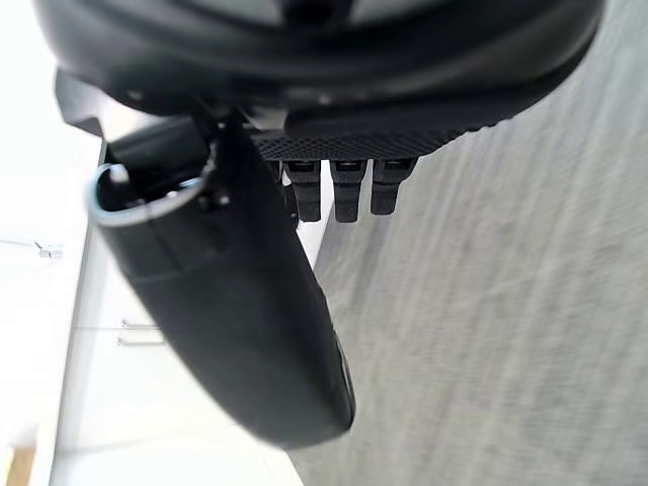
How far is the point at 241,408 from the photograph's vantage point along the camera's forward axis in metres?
0.066

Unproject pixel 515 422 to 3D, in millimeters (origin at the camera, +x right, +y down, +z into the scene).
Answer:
(388, 364, 625)

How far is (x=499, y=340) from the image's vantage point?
0.676 metres

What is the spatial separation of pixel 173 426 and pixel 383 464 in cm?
72.9

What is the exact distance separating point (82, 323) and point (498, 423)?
3.558 feet

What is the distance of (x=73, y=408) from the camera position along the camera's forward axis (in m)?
0.890

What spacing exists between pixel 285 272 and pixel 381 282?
3.064 feet

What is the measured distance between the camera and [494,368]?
2.210 ft

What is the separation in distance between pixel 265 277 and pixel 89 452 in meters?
1.312

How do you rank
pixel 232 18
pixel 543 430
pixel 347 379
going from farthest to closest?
pixel 543 430
pixel 347 379
pixel 232 18

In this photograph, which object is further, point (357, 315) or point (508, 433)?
point (357, 315)

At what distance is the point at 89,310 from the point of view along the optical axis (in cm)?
85.4

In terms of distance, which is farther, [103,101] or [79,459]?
[79,459]

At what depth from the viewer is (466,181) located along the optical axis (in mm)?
808

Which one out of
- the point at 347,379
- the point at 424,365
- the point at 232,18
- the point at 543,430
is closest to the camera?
the point at 232,18

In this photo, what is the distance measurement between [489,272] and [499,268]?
2.5 centimetres

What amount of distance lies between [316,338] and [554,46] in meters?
0.068

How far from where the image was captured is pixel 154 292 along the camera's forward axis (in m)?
0.050

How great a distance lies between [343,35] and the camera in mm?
42

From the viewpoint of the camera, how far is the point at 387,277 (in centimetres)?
95.3

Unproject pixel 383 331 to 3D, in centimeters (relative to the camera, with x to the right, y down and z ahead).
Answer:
(16.8, 26.0, 93.1)

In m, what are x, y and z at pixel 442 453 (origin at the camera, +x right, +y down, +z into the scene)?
(0.275, 0.495, 0.728)

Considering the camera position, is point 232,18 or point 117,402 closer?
point 232,18
